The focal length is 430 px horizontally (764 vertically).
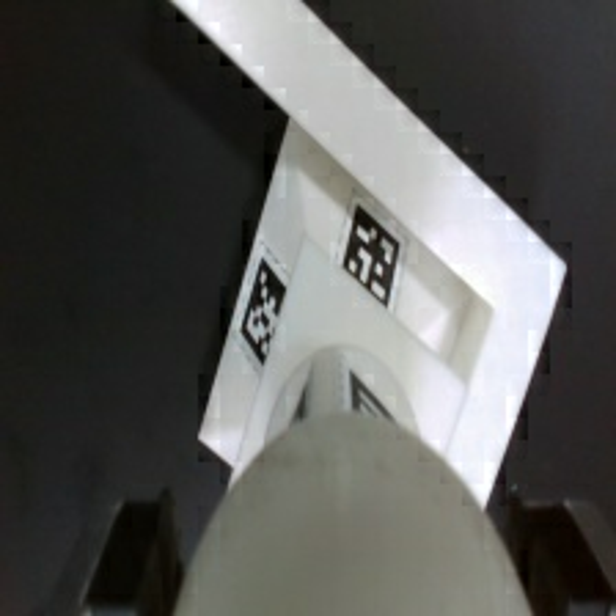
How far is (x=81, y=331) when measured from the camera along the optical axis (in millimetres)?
194

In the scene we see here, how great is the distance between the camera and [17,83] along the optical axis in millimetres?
183

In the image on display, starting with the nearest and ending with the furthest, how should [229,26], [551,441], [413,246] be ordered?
1. [229,26]
2. [413,246]
3. [551,441]

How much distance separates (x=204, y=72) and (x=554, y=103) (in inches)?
5.82

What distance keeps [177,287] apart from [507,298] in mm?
136

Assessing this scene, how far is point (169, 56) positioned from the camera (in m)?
0.182

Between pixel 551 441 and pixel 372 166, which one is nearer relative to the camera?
pixel 372 166

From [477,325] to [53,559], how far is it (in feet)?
0.657

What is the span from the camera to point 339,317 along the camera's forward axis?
0.428ft

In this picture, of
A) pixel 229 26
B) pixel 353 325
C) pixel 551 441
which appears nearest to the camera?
pixel 353 325

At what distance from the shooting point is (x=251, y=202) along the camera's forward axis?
18.9cm

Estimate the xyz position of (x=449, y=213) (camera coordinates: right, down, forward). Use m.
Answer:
(0.050, -0.019, 0.160)

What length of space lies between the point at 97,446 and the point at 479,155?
7.30 inches

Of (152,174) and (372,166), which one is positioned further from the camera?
(152,174)

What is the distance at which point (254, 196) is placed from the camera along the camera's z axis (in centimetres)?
18.8

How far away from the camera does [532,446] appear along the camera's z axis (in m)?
0.201

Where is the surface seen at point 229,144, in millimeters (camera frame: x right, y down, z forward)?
(-35, -38, 186)

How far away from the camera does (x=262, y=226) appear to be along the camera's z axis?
7.15 inches

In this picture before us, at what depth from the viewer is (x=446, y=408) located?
134 millimetres

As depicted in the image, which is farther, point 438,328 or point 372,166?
point 438,328

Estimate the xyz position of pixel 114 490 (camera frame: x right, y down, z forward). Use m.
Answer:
(-0.092, 0.049, 0.202)

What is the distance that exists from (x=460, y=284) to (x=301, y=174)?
0.071 m

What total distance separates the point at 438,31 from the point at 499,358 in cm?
7.9
